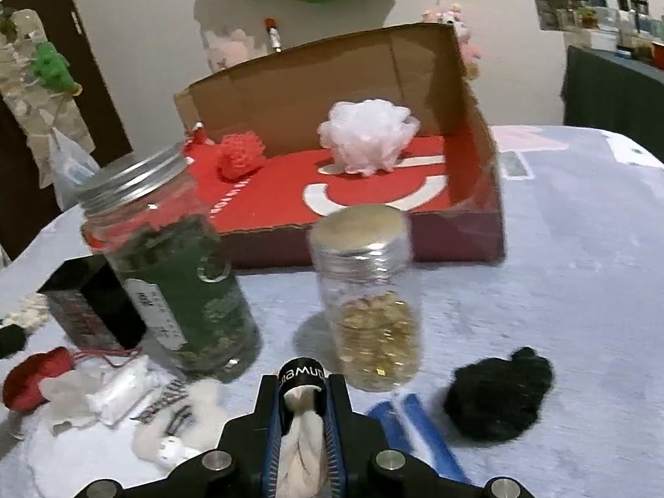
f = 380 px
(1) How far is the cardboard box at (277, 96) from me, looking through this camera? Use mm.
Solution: The depth is 432 millimeters.
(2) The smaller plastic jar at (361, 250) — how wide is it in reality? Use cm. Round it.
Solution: Around 4 centimeters across.
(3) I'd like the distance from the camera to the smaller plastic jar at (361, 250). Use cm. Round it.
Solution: 13 centimeters.
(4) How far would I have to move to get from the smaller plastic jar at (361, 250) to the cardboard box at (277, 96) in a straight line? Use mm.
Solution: They're about 383 millimeters apart.
